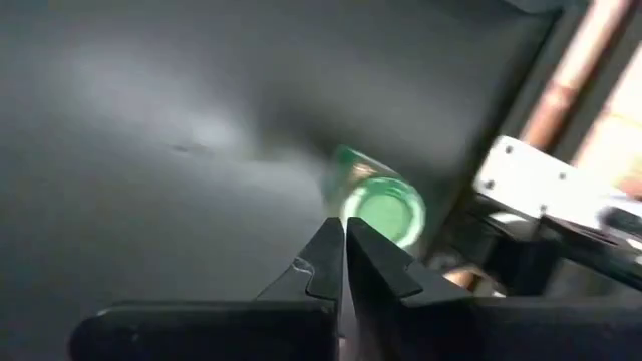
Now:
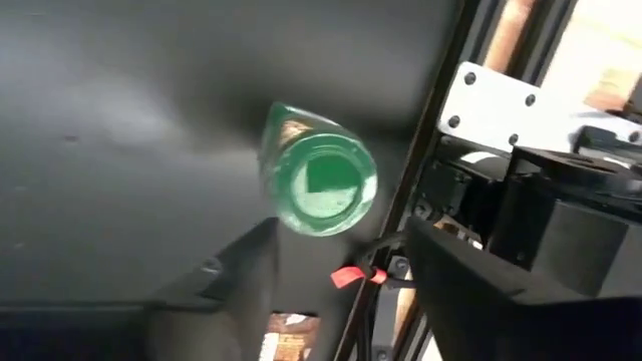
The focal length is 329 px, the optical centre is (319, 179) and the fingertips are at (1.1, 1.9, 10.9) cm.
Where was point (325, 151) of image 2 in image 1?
[387, 192]
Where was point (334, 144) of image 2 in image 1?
[395, 188]
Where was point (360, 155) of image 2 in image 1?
[414, 200]
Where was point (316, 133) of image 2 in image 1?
[381, 177]
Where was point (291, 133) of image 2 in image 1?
[360, 173]
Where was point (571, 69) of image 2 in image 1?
[604, 155]
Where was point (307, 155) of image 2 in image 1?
[374, 192]
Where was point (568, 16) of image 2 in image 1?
[604, 111]
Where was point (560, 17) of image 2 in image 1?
[596, 111]
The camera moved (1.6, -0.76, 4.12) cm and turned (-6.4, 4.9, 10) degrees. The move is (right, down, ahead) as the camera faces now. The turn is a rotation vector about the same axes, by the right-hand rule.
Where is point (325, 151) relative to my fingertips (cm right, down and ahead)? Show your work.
In image 1: (387, 192)
Lens distortion: small
Corrected for the turn = (387, 192) rotated by (6.4, -4.9, -10) degrees = (356, 146)
Disparity in x = 356 - 325 = 31 px
Pixels from centre = 356 - 319 = 37 px
Depth = (focal length * move right - pixels from centre * move ahead) / disparity = (329 * 1.6 - 37 * 4.12) / 31 = (526.4 - 152.44) / 31 = 373.96 / 31 = 12.1 cm
Right of the camera = (x - centre x) * depth / focal length = (325 - 319) * 12.1 / 329 = 0.2 cm
Down from the camera = (y - centre y) * depth / focal length = (151 - 179) * 12.1 / 329 = -1.0 cm
Offset = (right, down, depth) - fingertips = (0.2, -1.0, 12.1) - (1.1, 1.9, 10.9) = (-0.9, -2.9, 1.2) cm
Between the fingers? no
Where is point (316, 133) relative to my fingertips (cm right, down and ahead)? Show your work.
In image 1: (381, 177)
Lens distortion: small
Corrected for the turn = (381, 177) rotated by (6.4, -4.9, -10) degrees = (348, 132)
Disparity in x = 348 - 316 = 32 px
Pixels from centre = 348 - 319 = 29 px
Depth = (focal length * move right - pixels from centre * move ahead) / disparity = (329 * 1.6 - 29 * 4.12) / 32 = (526.4 - 119.48) / 32 = 406.92 / 32 = 12.7 cm
Right of the camera = (x - centre x) * depth / focal length = (316 - 319) * 12.7 / 329 = -0.1 cm
Down from the camera = (y - centre y) * depth / focal length = (133 - 179) * 12.7 / 329 = -1.8 cm
Offset = (right, down, depth) - fingertips = (-0.1, -1.8, 12.7) - (1.1, 1.9, 10.9) = (-1.2, -3.7, 1.8) cm
Between the fingers? no
